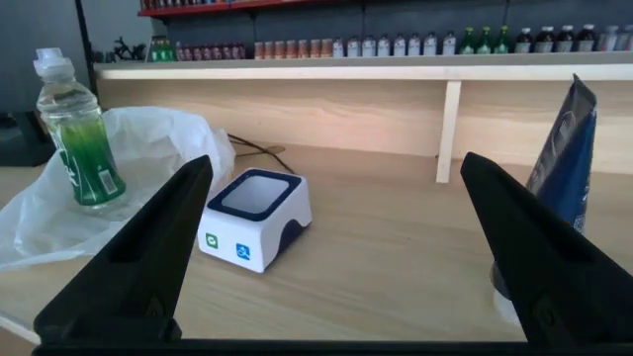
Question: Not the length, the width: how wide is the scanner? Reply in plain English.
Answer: Probably around 14.0cm.

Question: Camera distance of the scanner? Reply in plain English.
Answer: Looks like 35.6cm.

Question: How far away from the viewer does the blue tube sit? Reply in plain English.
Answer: 20.5cm from the camera.

